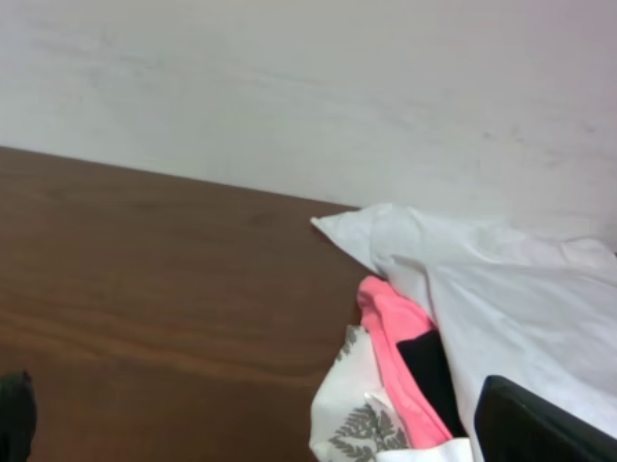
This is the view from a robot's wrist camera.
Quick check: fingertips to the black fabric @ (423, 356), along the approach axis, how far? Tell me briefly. Something like 192 mm.
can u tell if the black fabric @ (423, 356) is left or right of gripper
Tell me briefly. I'm going with right.
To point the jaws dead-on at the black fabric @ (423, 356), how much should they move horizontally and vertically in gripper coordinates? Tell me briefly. Move 121 mm right and 137 mm down.
